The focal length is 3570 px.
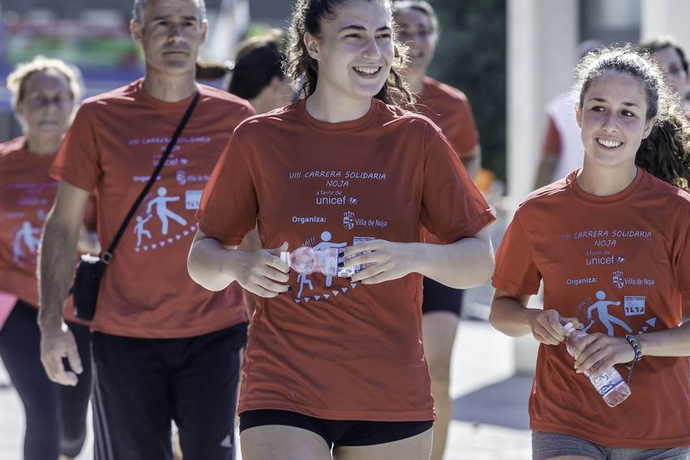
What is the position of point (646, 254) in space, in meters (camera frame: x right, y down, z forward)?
(0.77, 0.06, 9.15)

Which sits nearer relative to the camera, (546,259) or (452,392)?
(546,259)

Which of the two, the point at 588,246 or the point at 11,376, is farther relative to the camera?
the point at 11,376

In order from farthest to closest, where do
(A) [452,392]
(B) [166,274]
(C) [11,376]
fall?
(A) [452,392], (C) [11,376], (B) [166,274]

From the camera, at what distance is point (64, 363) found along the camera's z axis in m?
11.6

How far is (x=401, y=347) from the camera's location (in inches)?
344

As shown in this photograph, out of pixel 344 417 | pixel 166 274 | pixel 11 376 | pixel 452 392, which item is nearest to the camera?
pixel 344 417

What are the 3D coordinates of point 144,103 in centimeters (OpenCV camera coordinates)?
(-64, -40, 1130)

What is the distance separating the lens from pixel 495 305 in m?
9.57

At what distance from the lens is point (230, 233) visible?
351 inches

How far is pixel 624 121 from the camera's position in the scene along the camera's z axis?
9227 millimetres

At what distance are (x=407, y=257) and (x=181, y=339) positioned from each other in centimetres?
293

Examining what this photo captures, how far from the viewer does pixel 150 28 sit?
1129cm

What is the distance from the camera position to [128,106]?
11.3 m

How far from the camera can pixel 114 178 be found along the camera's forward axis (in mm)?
11123

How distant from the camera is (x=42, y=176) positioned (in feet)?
47.9

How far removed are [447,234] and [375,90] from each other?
1.40 feet

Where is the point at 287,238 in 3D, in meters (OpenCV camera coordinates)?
(-0.14, 0.02, 8.66)

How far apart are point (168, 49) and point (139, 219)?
551mm

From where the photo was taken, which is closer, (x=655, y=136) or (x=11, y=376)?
(x=655, y=136)

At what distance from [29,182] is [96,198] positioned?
308 centimetres

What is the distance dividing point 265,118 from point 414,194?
440 mm

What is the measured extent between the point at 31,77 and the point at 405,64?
15.3ft
